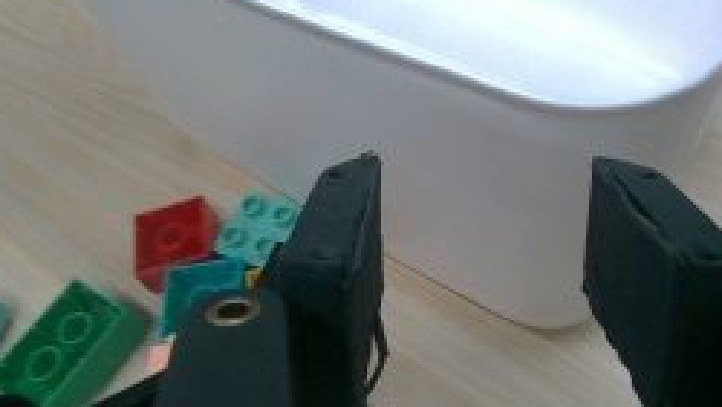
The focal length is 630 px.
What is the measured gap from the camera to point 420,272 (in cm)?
25.8

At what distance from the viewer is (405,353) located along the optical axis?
25.5cm

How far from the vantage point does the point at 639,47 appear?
0.30m

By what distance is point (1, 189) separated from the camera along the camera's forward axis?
1.131 ft

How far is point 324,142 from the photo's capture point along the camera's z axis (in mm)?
206

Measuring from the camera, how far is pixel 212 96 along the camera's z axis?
0.791 feet

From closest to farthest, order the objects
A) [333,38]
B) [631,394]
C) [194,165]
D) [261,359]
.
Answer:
[261,359] < [333,38] < [631,394] < [194,165]

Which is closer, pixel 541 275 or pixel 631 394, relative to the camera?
pixel 541 275

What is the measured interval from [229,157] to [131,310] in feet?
0.26

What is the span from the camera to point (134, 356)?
0.28 metres

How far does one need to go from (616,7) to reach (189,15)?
0.693 feet

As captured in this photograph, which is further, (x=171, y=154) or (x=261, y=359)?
(x=171, y=154)

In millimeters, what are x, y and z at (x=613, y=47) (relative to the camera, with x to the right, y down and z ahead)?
(130, -80, 306)

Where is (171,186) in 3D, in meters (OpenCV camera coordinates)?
(-0.093, -0.009, 0.324)

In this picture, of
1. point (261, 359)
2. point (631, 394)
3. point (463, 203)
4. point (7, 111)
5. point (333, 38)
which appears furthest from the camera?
point (7, 111)

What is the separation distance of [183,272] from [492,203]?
15.0 centimetres

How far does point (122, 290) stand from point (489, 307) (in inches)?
6.48

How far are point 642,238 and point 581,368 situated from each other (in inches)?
7.06

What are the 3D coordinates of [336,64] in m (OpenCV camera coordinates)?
(-0.006, -0.035, 0.157)

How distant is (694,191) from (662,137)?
17.1 cm

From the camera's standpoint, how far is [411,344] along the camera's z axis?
0.840 ft

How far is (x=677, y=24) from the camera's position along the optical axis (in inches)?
10.81

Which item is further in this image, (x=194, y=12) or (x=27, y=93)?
(x=27, y=93)
